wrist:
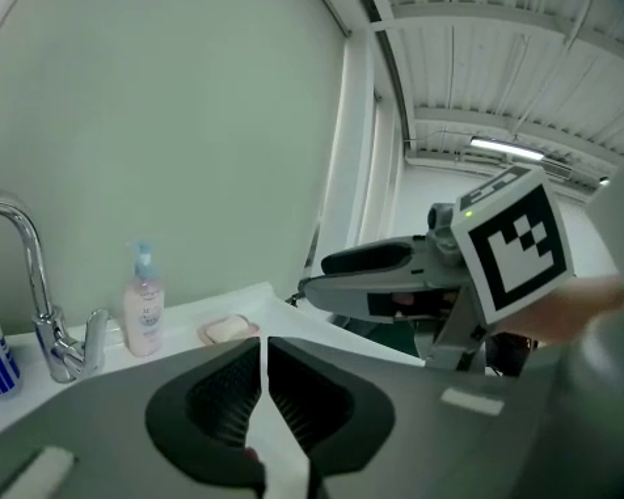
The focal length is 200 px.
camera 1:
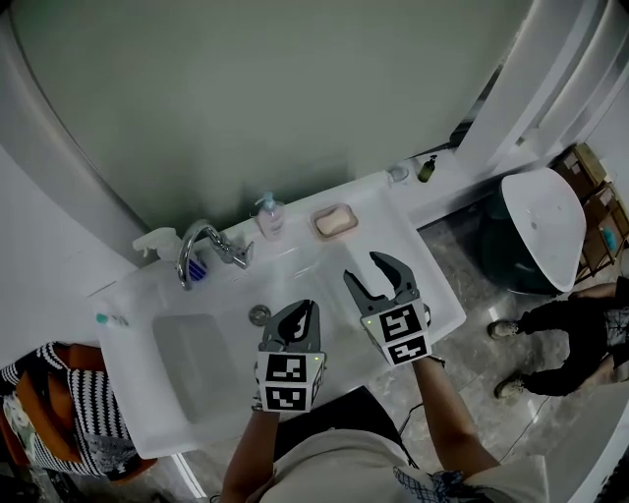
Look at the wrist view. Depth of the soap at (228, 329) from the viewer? 0.372 m
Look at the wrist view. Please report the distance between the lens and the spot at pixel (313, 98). 0.929 m
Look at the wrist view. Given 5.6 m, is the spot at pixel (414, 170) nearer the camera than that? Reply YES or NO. YES
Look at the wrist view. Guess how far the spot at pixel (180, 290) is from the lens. 0.509 m
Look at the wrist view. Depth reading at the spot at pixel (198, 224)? 0.522 m
